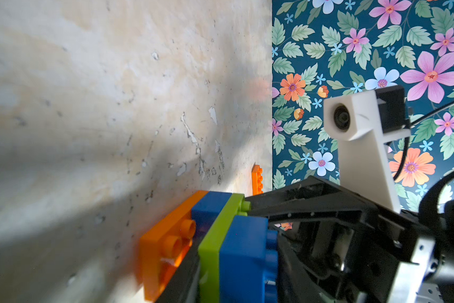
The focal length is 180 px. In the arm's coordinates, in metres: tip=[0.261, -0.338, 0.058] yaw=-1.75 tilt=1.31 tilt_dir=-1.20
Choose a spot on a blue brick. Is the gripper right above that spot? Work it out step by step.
Blue brick: at (207, 209)
Spot straight below the gripper: (191, 238)
Offset right in the picture ≈ 0.007 m
Offset up in the picture ≈ 0.014 m
Picture right, in the arm's axes = (cos(yaw), sin(yaw)) = (cos(-1.75), sin(-1.75)) = (-0.178, -0.984)
Picture up, in the arm's axes = (-sin(yaw), cos(yaw)) = (0.984, -0.178)
Move = offset right × picture right + offset up × picture up = 0.007 × (-0.178, -0.984) + 0.014 × (0.984, -0.178) = (0.013, -0.009) m
New position = tip + move = (0.261, -0.338) + (0.013, -0.009) = (0.274, -0.347) m
Distance to move = √(0.013² + (-0.009)²) = 0.016 m
Lined up (within 0.02 m)? 0.016 < 0.02, so yes
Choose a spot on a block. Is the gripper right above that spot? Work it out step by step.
Block: at (166, 242)
Spot straight below the gripper: (191, 238)
Offset right in the picture ≈ -0.017 m
Offset up in the picture ≈ 0.005 m (as if seen from straight overhead; perspective puts the point's pixel below the landing spot)
Picture right, in the arm's axes = (cos(yaw), sin(yaw)) = (cos(-1.75), sin(-1.75)) = (-0.178, -0.984)
Picture up, in the arm's axes = (-sin(yaw), cos(yaw)) = (0.984, -0.178)
Move = offset right × picture right + offset up × picture up = -0.017 × (-0.178, -0.984) + 0.005 × (0.984, -0.178) = (0.008, 0.016) m
New position = tip + move = (0.261, -0.338) + (0.008, 0.016) = (0.269, -0.322) m
Distance to move = √(0.008² + 0.016²) = 0.018 m
Lined up (within 0.02 m)? 0.018 < 0.02, so yes
